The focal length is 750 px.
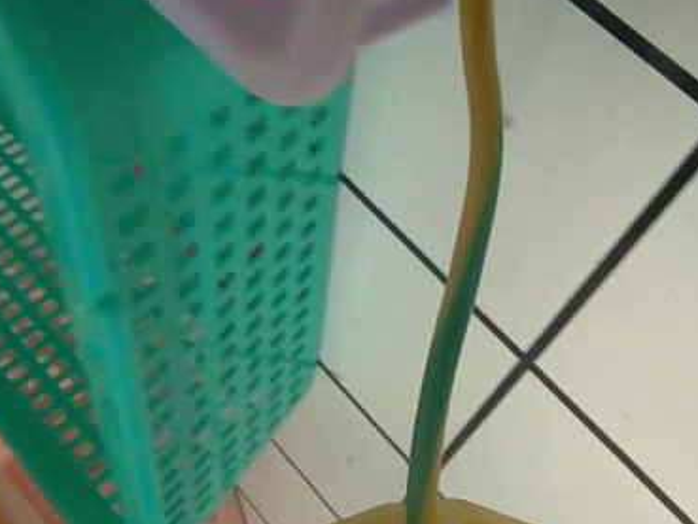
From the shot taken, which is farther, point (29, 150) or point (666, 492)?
point (666, 492)

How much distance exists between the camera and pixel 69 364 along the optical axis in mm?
346

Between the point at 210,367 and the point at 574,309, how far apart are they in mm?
102

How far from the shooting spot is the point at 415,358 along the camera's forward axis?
26.3 centimetres

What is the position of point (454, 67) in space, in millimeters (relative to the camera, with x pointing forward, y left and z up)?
(189, -27, 50)

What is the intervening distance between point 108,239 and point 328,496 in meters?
0.276

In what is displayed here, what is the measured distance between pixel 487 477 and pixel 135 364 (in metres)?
0.153

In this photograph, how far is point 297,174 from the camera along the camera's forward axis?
0.687 feet

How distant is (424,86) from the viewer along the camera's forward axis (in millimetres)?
200

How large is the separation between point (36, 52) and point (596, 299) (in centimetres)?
13.9

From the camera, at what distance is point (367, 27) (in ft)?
0.353

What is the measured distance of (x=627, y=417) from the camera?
0.199 metres

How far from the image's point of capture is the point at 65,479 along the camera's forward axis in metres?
0.313

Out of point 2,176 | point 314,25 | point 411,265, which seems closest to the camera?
point 314,25

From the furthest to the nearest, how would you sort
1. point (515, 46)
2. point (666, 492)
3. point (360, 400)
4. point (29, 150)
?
point (360, 400)
point (666, 492)
point (515, 46)
point (29, 150)

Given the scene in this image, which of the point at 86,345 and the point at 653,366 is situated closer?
the point at 86,345

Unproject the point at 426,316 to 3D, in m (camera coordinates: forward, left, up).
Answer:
(0.247, -0.026, -0.018)

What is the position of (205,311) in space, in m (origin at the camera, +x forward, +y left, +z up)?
(0.194, 0.036, -0.013)

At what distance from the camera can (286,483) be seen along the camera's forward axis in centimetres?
41.2

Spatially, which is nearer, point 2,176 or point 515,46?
point 515,46

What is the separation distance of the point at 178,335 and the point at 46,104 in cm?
8.0

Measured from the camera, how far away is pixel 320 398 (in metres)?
0.333

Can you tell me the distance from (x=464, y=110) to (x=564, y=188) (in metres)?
0.034
